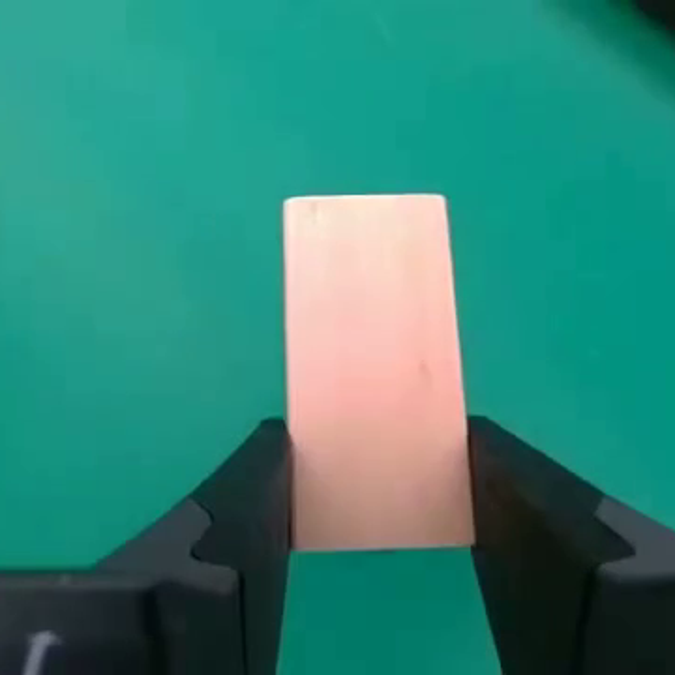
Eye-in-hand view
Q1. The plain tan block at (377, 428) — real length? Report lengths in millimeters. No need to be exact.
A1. approximately 57 millimetres

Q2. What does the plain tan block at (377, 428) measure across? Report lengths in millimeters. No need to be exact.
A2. approximately 28 millimetres

